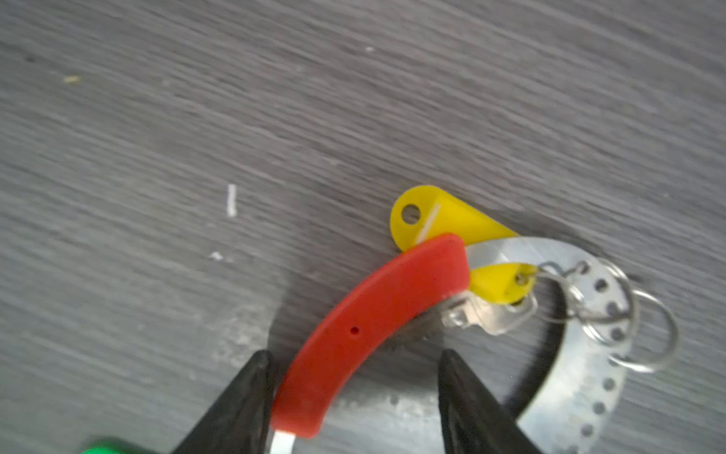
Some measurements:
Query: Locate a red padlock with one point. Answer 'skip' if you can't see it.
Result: skip
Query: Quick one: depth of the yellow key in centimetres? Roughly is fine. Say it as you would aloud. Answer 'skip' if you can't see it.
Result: nine centimetres
